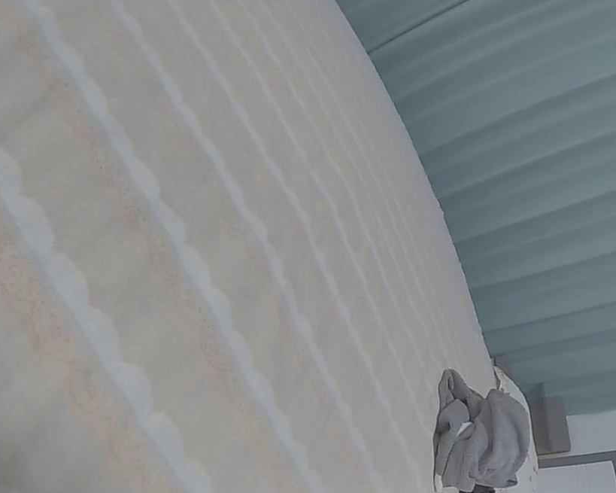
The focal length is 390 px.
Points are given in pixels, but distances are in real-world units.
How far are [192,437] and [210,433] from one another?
13 millimetres

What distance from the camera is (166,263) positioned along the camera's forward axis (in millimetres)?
197

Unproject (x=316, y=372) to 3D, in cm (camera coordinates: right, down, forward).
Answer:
(0.8, 9.2, 28.5)

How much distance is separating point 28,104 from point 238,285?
155 mm

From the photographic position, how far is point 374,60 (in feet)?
4.995

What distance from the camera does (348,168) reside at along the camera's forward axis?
530 mm

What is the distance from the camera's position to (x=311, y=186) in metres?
0.399

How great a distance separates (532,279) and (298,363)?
156.7 centimetres

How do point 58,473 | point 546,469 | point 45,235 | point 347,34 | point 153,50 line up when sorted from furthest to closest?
point 546,469 → point 347,34 → point 153,50 → point 45,235 → point 58,473

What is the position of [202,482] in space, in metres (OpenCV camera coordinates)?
(-0.047, 0.113, 0.160)

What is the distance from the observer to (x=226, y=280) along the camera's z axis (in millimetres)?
233

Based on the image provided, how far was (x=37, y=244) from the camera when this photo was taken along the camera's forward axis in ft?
0.451

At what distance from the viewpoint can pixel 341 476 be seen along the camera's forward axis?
0.269 m

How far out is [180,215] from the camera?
8.69 inches

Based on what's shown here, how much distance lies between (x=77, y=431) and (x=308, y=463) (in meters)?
0.169

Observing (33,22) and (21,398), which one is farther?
(33,22)

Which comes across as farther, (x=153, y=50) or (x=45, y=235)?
(x=153, y=50)

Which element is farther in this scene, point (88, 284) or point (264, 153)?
point (264, 153)

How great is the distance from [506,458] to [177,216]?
22.94 inches

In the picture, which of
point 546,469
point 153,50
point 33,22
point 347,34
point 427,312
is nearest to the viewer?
point 33,22

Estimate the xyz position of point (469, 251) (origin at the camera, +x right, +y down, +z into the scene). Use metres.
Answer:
(0.645, -0.004, 1.603)

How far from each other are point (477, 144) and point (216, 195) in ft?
4.790

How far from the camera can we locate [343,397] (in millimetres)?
310
